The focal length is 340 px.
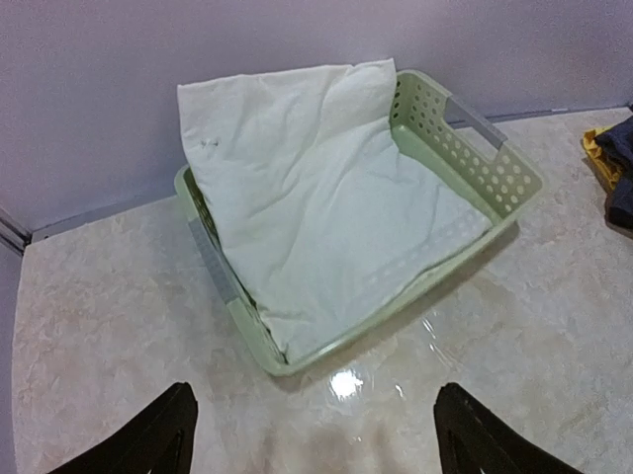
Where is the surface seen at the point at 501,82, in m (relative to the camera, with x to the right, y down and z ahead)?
(0.260, -0.207, 0.385)

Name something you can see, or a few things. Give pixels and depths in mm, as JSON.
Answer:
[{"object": "basket", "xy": [495, 173], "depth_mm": 312}]

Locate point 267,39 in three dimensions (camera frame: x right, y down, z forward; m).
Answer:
(-0.044, -0.184, 0.284)

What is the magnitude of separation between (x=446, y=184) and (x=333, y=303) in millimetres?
194

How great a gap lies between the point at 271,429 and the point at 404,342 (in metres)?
0.138

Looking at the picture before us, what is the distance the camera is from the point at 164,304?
1.032 ft

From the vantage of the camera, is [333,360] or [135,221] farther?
[135,221]

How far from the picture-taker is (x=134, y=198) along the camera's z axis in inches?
15.43

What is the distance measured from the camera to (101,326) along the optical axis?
30.5cm

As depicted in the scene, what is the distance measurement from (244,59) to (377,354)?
302mm

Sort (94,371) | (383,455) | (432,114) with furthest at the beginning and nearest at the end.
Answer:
(432,114) > (94,371) > (383,455)

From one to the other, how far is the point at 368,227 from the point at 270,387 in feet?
0.569

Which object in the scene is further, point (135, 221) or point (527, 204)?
point (135, 221)

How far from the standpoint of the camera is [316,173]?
34.0 centimetres

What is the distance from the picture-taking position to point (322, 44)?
301mm

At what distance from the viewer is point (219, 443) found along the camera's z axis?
24.4cm

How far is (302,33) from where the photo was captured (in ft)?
0.938

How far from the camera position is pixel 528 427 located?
0.226 meters
